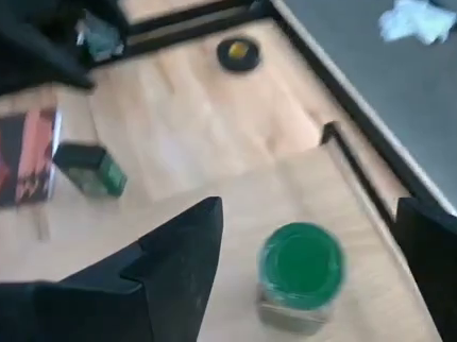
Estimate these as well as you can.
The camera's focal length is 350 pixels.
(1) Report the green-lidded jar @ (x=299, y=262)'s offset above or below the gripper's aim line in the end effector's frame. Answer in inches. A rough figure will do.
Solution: Down 2 in.
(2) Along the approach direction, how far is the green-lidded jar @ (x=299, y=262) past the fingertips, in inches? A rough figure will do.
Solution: 2 in.
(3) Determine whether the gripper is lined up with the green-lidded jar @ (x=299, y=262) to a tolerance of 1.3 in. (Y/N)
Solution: N.
